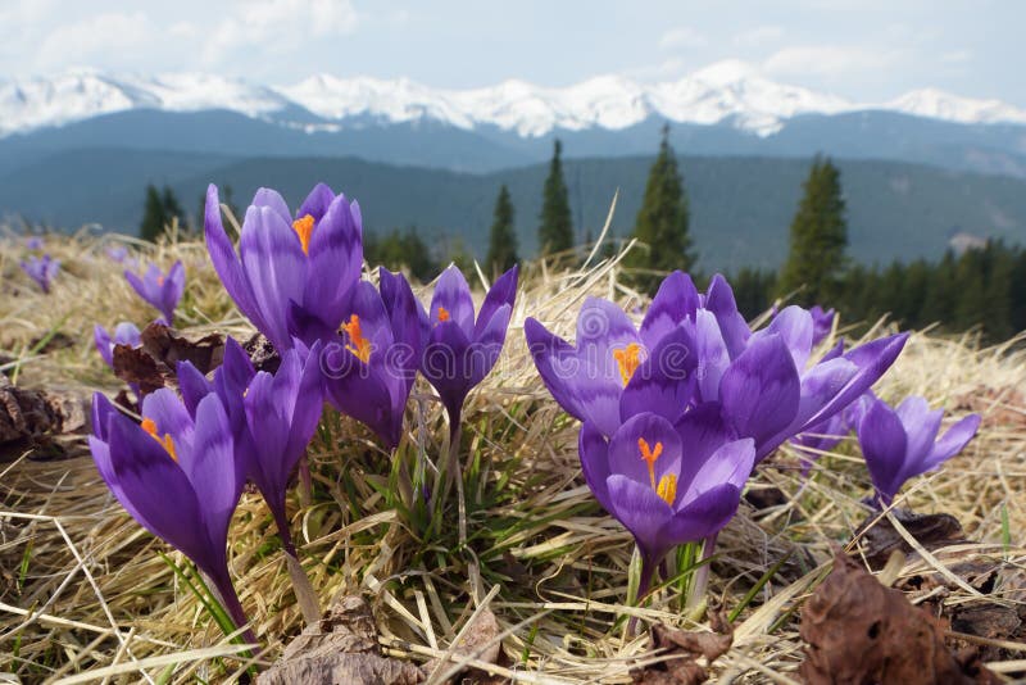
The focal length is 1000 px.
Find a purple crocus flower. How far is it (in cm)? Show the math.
Position in the image: (176, 479)
Opposite edges: (99, 394), (253, 640)
Span in the image = sqrt((253 - 99)^2 + (640 - 394)^2) = 290 px
Actual span ≈ 7.2 cm
Depth = focal length * actual span / span in the image = 1000 * 7.2 / 290 = 24.8 cm
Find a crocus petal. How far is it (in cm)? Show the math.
Position in the image: (158, 491)
Opposite edges: (110, 418), (210, 567)
Span in the image = sqrt((210 - 110)^2 + (567 - 418)^2) = 179 px
Actual span ≈ 4.4 cm
Depth = focal length * actual span / span in the image = 1000 * 4.4 / 179 = 24.6 cm
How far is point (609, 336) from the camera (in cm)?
29.5
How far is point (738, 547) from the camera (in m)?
0.356
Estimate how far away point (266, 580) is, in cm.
32.5
